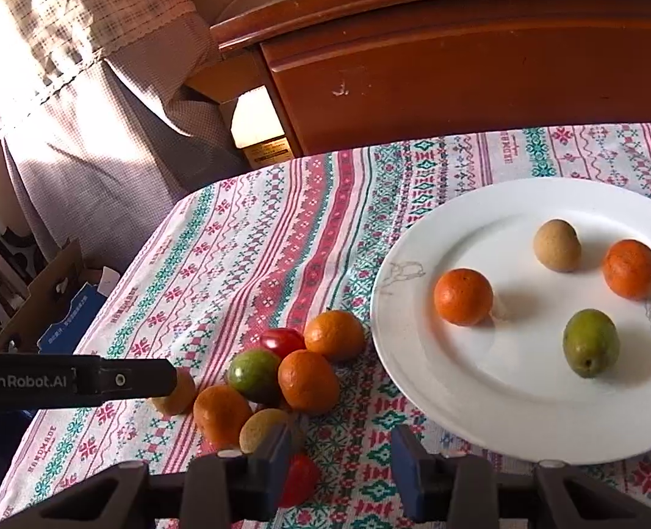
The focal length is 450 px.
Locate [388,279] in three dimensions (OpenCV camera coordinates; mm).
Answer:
(36, 8, 257)

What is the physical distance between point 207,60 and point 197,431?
588 millimetres

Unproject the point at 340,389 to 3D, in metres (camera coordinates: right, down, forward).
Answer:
(0.008, 0.063, 0.226)

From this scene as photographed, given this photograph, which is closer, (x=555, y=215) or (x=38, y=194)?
(x=555, y=215)

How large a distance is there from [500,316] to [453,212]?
0.09m

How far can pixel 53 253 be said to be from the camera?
2.158ft

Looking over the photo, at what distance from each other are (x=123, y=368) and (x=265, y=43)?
32.5 cm

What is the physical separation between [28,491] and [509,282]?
335 mm

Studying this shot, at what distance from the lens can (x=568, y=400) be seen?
17.1 cm

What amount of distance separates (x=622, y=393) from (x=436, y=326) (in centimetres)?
10.0

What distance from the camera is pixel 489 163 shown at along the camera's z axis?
0.34m

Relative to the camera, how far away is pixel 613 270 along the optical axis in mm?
195

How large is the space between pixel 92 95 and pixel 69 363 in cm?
49.6

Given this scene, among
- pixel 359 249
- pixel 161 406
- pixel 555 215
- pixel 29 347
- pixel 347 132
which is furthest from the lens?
pixel 29 347

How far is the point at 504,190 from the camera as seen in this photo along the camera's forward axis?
0.949 ft

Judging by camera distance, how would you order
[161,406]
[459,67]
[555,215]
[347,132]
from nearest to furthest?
[161,406]
[555,215]
[459,67]
[347,132]

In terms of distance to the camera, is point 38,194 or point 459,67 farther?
point 38,194

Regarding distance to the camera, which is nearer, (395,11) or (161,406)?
(161,406)

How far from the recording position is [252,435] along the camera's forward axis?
7.64 inches

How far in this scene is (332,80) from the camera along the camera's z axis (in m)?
0.39

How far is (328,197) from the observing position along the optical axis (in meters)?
0.38

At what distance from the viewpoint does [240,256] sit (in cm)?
36.1

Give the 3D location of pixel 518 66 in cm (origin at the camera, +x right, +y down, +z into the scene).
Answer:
(15.3, -16.6, 32.2)
